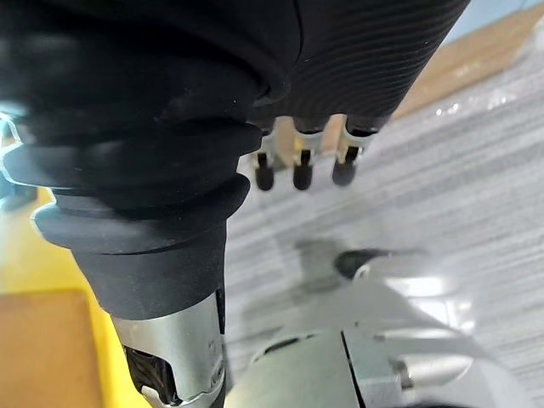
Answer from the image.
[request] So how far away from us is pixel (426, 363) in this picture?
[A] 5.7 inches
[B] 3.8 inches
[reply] [A] 5.7 inches
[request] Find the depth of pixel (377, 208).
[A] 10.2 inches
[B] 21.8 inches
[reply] [B] 21.8 inches
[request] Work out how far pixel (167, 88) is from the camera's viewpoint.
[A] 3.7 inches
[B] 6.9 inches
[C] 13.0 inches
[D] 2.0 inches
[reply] [D] 2.0 inches
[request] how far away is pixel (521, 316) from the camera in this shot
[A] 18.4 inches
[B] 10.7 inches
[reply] [A] 18.4 inches
